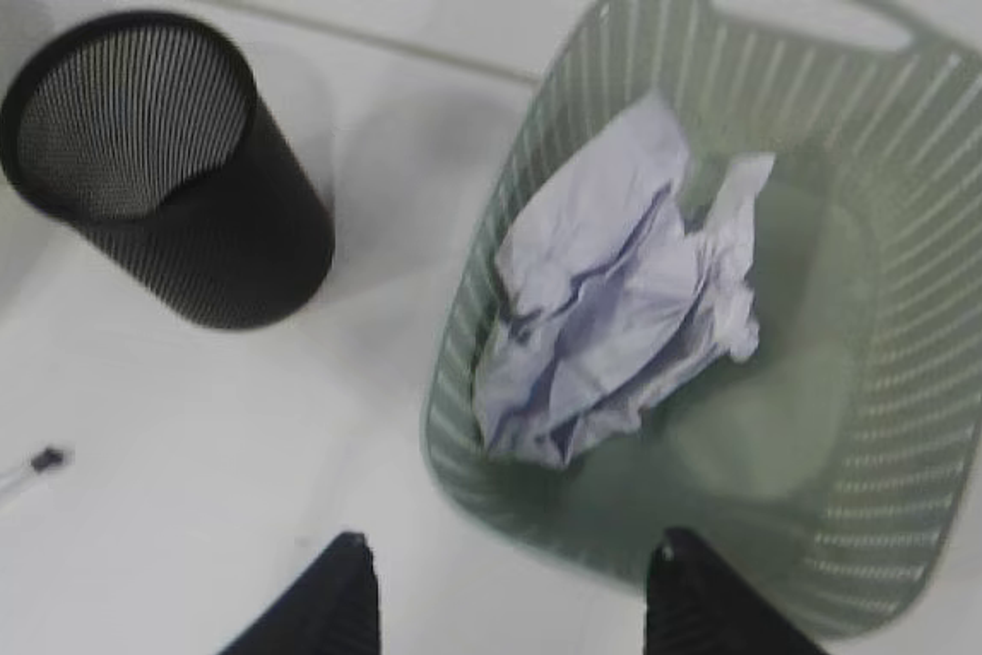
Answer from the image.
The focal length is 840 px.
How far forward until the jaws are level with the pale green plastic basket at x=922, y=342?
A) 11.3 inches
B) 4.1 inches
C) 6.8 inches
C)
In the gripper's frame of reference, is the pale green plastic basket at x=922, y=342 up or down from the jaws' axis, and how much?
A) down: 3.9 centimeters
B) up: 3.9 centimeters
A)
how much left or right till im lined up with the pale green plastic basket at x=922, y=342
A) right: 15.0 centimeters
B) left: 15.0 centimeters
A)
